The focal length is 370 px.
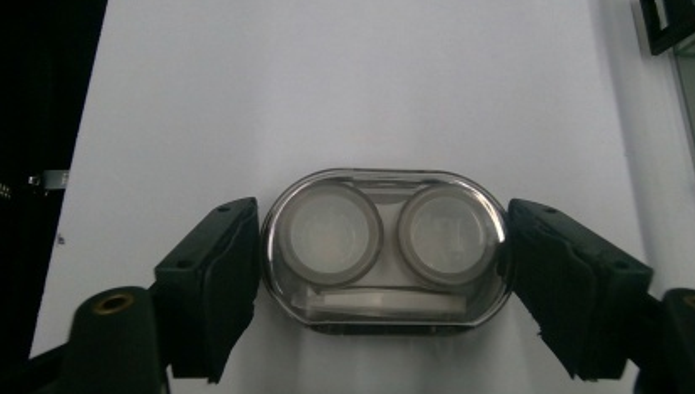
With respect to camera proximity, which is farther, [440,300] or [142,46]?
[142,46]

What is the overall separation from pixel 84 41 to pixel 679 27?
25.9 cm

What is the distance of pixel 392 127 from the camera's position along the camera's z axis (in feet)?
0.386

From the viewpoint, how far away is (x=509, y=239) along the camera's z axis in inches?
3.28

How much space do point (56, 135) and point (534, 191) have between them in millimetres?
200

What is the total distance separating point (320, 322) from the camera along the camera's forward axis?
8.9cm

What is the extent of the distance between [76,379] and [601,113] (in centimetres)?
14.9

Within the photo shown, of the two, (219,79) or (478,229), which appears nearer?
(478,229)

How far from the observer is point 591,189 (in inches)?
4.48

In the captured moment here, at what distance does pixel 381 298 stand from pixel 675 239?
0.095 metres

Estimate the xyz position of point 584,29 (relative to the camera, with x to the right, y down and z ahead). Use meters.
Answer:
(0.084, -0.059, 0.128)

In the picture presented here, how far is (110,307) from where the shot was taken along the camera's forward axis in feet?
0.208

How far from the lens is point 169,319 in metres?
0.066

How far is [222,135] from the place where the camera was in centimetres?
11.6

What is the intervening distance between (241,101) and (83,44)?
0.141 m

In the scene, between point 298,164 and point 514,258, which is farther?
point 298,164

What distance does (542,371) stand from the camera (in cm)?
10.1

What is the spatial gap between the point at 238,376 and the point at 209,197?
2.04 inches

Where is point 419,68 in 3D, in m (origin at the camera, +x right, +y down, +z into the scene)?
(0.024, -0.043, 0.123)

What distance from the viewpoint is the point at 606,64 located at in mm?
125

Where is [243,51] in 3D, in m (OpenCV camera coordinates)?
(-0.035, -0.049, 0.123)
